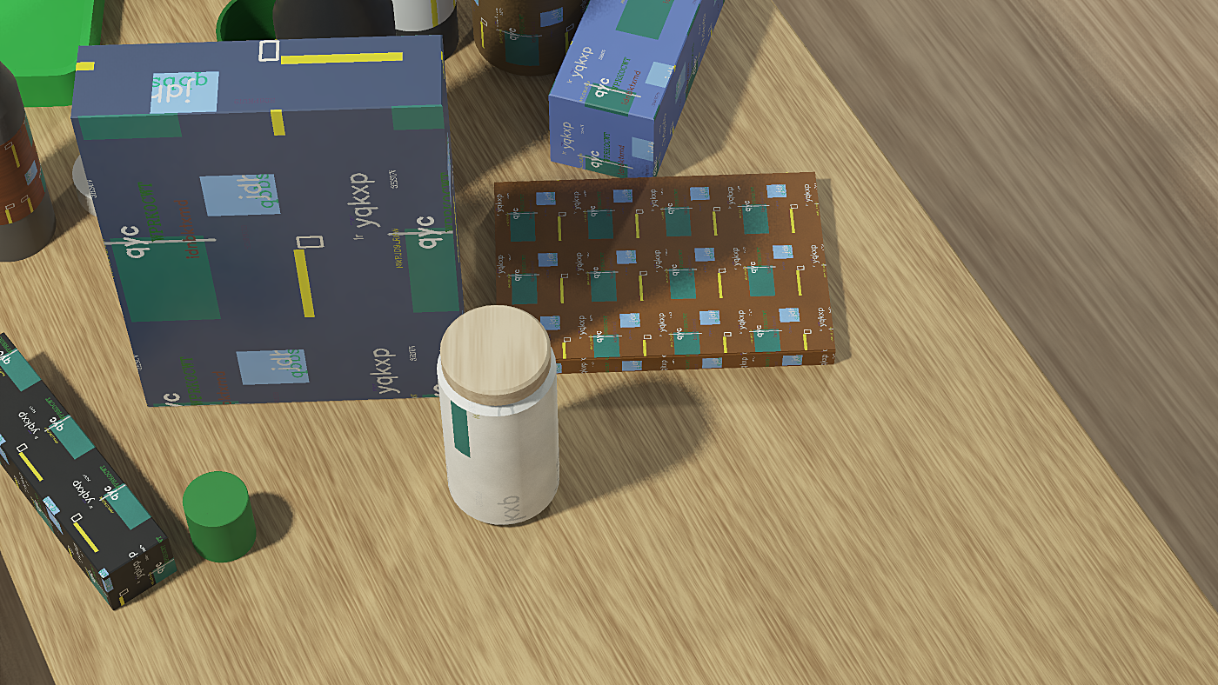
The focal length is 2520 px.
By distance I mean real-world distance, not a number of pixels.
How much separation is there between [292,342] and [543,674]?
26.3 centimetres

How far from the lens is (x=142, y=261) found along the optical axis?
4.955 feet

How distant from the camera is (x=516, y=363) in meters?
1.476

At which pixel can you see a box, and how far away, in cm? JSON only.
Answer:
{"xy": [275, 214], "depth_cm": 147.9}

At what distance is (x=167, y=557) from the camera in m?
1.547

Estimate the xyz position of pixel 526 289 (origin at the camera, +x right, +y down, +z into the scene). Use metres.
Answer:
(-0.055, -0.035, 1.672)

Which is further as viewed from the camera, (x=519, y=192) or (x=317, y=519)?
(x=519, y=192)

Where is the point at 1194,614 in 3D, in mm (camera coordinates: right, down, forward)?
(359, 167, 1547)

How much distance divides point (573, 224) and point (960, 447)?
302 mm

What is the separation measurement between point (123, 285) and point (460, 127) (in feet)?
1.090

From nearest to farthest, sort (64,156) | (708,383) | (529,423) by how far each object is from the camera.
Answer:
1. (529,423)
2. (708,383)
3. (64,156)

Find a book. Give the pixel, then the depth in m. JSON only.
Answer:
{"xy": [668, 270], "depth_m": 1.681}

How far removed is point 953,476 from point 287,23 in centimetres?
50.7

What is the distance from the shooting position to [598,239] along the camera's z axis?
169.7 cm

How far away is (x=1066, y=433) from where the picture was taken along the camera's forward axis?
1624 millimetres

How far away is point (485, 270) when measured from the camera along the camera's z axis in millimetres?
1701

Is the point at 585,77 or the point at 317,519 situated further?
the point at 585,77

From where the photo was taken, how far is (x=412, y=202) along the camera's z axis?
147.6 centimetres

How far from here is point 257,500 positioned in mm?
1595
